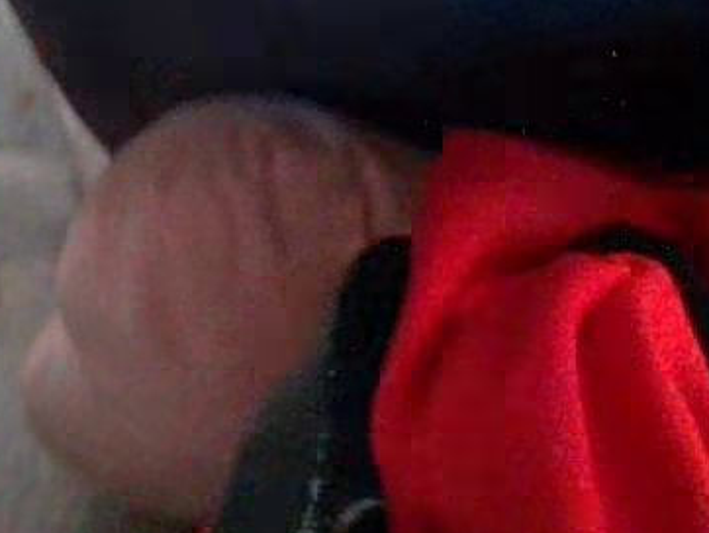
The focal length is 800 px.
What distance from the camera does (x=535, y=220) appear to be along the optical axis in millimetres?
76

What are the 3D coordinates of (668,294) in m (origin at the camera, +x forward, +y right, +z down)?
(0.065, 0.027, 0.002)

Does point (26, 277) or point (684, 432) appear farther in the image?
point (26, 277)

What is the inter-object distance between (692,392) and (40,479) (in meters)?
0.510

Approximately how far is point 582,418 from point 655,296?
12 millimetres

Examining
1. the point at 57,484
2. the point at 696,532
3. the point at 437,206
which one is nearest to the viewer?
the point at 696,532

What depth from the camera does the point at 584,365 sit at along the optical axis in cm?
6.3

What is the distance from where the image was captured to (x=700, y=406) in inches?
2.42

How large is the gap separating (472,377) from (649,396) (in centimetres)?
1.4

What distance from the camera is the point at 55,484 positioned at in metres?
0.511

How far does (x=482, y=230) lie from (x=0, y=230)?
52.1 cm

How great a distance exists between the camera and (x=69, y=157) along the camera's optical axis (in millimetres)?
554

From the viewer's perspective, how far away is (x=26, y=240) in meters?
0.538

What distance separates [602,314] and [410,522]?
2.2cm

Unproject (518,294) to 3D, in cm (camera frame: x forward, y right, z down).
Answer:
(6.6, 1.4, 0.2)

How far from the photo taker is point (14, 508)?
0.503 metres

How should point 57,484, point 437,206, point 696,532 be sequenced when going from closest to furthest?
1. point 696,532
2. point 437,206
3. point 57,484

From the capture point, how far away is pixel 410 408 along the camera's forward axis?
0.063m

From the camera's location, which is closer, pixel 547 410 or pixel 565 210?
pixel 547 410

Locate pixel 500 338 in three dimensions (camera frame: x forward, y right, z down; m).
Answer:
(0.063, 0.012, 0.006)

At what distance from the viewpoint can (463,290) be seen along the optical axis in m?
0.069

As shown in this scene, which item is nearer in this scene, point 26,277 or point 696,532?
point 696,532
